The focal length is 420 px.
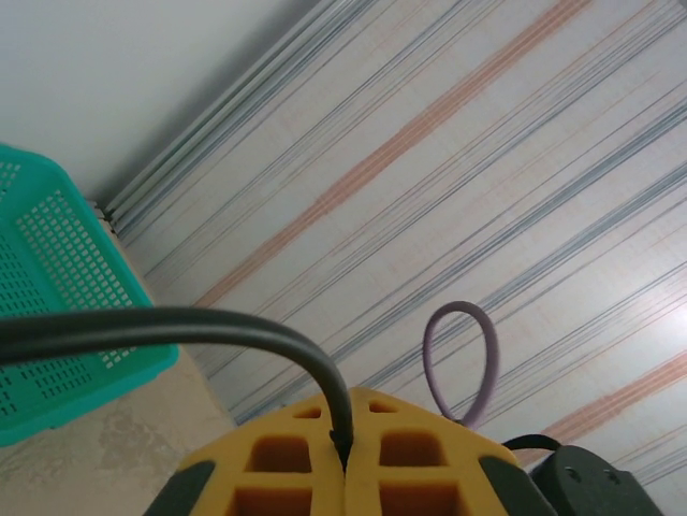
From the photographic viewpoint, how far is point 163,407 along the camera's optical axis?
61.8 cm

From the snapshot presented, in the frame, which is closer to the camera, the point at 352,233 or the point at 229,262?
the point at 352,233

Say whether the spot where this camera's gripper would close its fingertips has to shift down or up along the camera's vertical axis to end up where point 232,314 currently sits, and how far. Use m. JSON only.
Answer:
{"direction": "up", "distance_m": 0.027}

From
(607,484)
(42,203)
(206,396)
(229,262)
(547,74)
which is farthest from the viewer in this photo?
(229,262)

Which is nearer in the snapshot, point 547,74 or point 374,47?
point 547,74

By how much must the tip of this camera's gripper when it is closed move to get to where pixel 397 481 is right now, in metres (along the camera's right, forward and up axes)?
(0.007, -0.035, 0.003)

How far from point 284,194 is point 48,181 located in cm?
35.6

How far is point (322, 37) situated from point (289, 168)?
0.234 metres

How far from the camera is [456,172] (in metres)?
0.682

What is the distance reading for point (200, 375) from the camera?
723 mm

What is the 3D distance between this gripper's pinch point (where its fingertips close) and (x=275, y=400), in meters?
0.725

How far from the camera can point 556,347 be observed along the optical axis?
25.65 inches

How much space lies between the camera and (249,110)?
766mm

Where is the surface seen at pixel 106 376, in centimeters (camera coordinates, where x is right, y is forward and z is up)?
(-30.7, 54.8, -16.0)

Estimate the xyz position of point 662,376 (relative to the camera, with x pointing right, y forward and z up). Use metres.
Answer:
(0.481, 0.615, -0.180)

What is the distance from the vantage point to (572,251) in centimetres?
64.2

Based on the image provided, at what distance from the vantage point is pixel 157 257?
826 mm

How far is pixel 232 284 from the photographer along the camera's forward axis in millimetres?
788

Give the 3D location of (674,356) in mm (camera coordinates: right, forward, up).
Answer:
(495, 611, -149)

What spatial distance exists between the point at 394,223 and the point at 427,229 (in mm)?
56

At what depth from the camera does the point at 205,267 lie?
800 mm

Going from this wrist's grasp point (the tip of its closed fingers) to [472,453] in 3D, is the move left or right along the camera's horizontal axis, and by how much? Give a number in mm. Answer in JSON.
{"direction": "right", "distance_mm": 20}

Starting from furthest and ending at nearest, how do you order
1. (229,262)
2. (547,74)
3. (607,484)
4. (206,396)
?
(229,262)
(206,396)
(547,74)
(607,484)

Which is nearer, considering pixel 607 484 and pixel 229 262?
pixel 607 484

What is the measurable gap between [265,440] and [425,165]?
667 millimetres

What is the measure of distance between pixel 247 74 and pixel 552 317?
66.0 cm

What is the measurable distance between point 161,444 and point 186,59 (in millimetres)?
601
